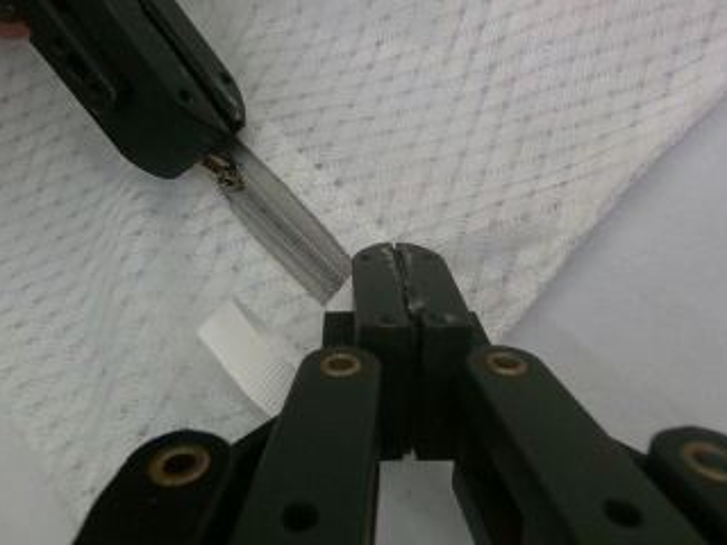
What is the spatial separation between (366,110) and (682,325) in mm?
94

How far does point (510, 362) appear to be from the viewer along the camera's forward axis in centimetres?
7.1

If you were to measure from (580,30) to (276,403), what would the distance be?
0.13m

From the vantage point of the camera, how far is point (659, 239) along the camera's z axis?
0.11 metres

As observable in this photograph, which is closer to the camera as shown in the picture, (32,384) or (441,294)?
(441,294)

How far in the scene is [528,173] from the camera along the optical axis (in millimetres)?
123

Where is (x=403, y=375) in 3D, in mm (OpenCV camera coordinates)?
(6, 16, 76)

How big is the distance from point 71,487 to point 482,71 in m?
0.14

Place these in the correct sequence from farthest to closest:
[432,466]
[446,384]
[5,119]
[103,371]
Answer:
1. [5,119]
2. [103,371]
3. [432,466]
4. [446,384]

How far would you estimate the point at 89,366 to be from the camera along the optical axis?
11.8cm

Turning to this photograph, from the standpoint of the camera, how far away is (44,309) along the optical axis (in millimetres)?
128

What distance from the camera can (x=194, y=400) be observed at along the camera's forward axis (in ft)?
0.32

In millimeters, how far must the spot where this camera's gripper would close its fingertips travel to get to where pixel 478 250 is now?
21

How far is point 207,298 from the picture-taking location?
0.398 ft

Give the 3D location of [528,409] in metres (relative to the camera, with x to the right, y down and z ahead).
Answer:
(0.020, 0.017, 0.060)

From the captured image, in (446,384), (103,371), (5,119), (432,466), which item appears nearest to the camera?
(446,384)

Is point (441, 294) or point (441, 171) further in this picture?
point (441, 171)

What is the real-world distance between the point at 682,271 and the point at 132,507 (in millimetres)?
115

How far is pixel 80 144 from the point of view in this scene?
0.15m

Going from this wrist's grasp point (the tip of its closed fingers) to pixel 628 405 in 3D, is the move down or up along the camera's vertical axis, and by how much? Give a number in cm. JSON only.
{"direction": "down", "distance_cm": 2.1}

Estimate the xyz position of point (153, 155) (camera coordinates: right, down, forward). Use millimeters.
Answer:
(-52, -29, 121)

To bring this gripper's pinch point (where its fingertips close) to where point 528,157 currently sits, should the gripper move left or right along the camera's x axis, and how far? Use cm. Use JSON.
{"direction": "right", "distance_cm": 3.3}

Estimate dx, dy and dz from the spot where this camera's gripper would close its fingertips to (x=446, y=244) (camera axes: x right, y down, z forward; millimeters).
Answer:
(11, -13, 5)

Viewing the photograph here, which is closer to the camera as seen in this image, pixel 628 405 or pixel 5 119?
pixel 628 405

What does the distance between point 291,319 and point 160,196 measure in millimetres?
60

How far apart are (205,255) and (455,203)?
0.06 meters

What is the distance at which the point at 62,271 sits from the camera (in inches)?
5.21
